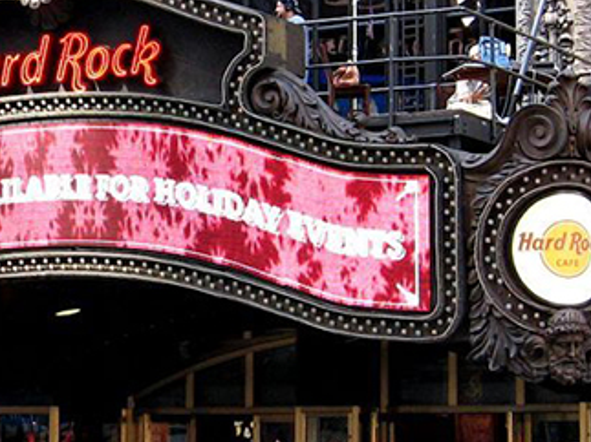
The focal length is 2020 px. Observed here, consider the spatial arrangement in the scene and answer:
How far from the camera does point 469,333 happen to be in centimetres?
1914

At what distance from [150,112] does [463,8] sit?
567cm

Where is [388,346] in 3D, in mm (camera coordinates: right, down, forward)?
(1167, 1571, 25430)

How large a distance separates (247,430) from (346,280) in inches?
314

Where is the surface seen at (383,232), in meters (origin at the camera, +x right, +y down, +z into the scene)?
(0.83, 0.11, 19.26)

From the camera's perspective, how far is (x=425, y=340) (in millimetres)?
19021

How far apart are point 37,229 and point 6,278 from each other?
2.17 feet

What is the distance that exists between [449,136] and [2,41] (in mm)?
4768

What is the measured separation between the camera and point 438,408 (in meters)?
25.4

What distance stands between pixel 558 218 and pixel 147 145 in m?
4.17

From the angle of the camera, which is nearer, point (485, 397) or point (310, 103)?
point (310, 103)

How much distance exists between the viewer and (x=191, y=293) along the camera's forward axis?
72.8 feet

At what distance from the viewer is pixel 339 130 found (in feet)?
64.4

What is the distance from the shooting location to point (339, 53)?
25.4m

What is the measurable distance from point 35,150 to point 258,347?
23.6ft

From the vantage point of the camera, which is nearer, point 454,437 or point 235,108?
point 235,108

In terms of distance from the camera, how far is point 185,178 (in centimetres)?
1991

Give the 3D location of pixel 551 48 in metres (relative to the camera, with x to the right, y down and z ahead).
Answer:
(2.68, -1.81, 21.40)

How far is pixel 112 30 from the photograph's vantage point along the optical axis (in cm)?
2061

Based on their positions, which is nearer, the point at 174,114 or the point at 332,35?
the point at 174,114

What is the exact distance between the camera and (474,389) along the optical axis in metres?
25.1
